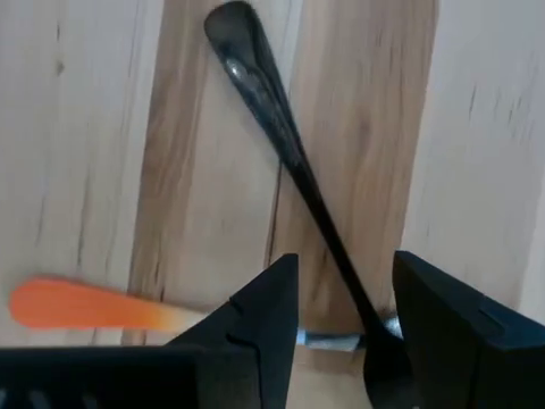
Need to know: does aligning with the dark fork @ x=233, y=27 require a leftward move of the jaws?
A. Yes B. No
A
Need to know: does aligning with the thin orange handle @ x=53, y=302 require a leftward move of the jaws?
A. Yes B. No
A
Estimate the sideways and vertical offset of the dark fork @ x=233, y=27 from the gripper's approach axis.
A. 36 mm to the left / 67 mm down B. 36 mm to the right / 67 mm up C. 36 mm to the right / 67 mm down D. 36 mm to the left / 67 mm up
D
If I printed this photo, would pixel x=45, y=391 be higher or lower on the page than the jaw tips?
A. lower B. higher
A
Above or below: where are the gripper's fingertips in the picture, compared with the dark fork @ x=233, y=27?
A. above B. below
B
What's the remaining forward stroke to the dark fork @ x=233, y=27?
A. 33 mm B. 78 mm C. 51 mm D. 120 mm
A
